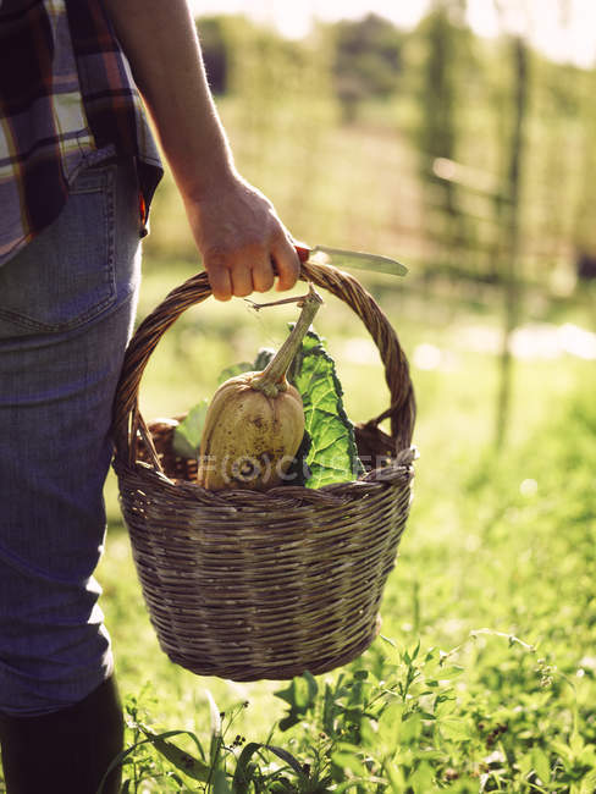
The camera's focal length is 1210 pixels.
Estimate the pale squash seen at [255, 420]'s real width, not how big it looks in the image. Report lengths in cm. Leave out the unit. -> 8.7
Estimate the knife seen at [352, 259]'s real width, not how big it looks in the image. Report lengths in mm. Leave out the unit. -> 17
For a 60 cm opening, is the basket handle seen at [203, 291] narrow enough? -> yes
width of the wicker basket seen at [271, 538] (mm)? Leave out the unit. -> 237
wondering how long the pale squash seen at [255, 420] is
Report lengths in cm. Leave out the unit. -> 19.4
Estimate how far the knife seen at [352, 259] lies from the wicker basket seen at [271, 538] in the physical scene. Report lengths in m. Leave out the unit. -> 0.277
